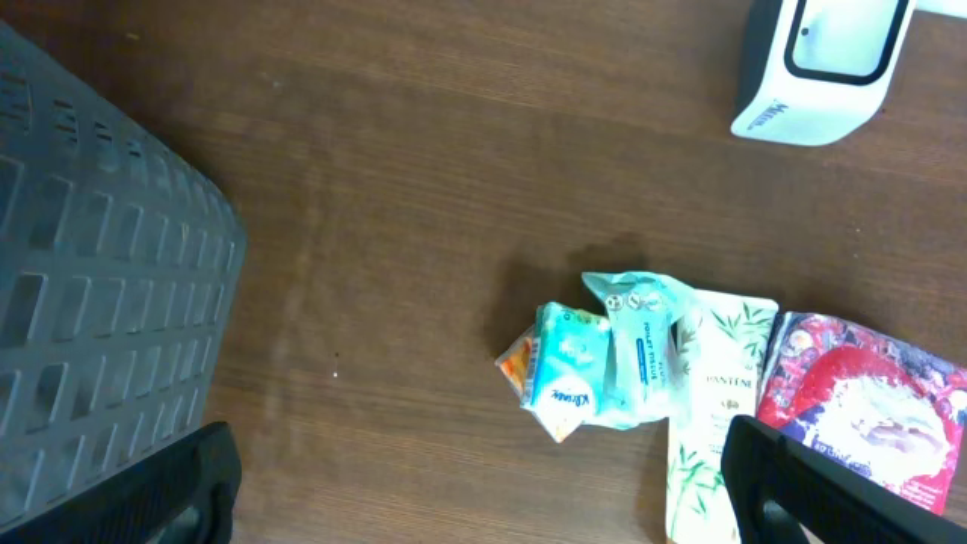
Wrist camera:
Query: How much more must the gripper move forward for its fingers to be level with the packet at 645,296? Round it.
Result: That'd be 24 cm.
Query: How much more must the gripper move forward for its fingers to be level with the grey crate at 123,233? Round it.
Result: That'd be 14 cm.
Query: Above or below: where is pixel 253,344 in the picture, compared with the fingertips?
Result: In the picture, pixel 253,344 is above the fingertips.
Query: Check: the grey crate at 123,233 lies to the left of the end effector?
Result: Yep
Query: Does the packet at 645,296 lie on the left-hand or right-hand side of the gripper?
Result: The packet at 645,296? right.
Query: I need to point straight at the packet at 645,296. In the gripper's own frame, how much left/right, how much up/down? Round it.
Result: Go 12 cm to the right and 10 cm down.
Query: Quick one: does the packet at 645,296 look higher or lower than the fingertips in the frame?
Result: The packet at 645,296 is higher in the frame.
